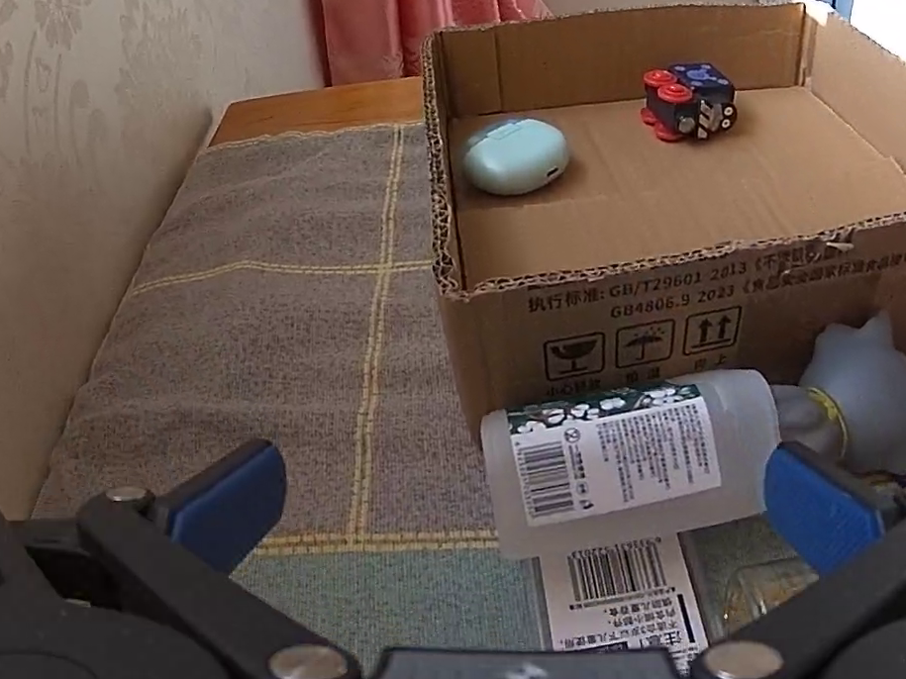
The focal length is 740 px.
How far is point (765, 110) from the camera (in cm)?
44.3
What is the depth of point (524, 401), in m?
0.255
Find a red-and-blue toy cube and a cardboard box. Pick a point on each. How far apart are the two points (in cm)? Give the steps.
Red-and-blue toy cube: pixel (684, 97), depth ≈ 39.7 cm
Cardboard box: pixel (850, 195), depth ≈ 35.7 cm
Difference in the image plane ≈ 9.8 cm
Depth difference = 39.7 − 35.7 = 4.0 cm
Straight-line distance = √(difference in the image plane² + depth difference²) = √(9.8² + 4.0²) = 10.6 cm
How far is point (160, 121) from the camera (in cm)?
43.2
